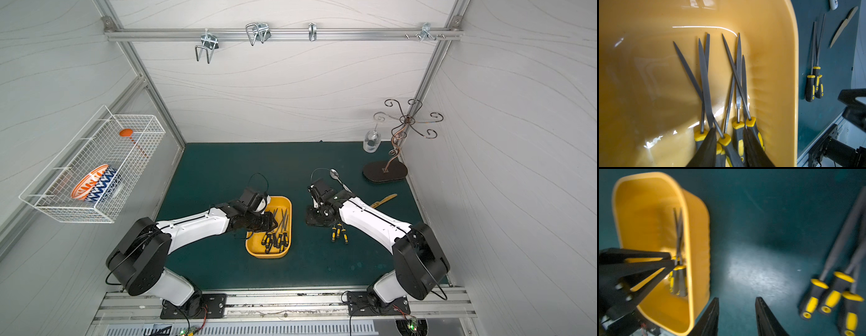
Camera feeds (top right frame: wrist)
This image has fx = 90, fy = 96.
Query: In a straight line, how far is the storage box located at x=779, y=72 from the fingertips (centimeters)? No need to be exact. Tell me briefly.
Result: Roughly 8 cm.
